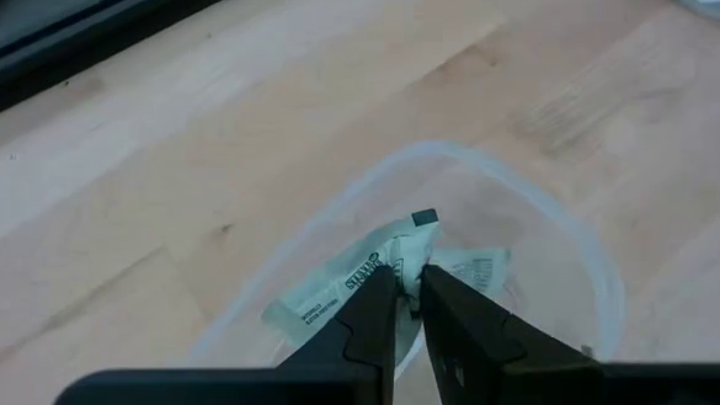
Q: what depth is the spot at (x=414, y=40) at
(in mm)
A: around 214mm
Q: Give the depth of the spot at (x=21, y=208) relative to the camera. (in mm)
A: around 183mm
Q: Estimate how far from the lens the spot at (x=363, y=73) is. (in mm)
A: around 206mm
